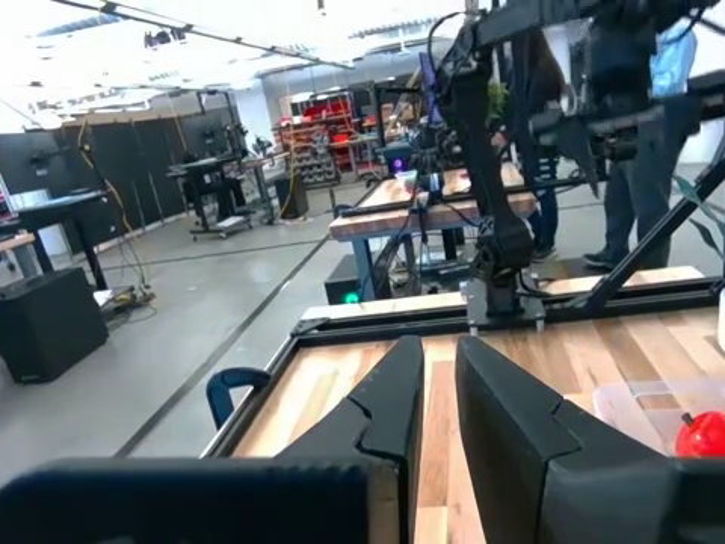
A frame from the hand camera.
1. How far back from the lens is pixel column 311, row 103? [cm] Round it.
Its depth is about 526 centimetres.
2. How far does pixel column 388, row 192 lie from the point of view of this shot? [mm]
The depth is 2218 millimetres.
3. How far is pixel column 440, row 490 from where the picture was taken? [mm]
Maybe 494 millimetres.
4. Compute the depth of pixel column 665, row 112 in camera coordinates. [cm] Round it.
Close to 48 centimetres.
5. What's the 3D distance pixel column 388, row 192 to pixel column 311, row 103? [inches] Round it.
Around 135 inches, point to point.
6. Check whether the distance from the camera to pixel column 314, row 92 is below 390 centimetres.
No.
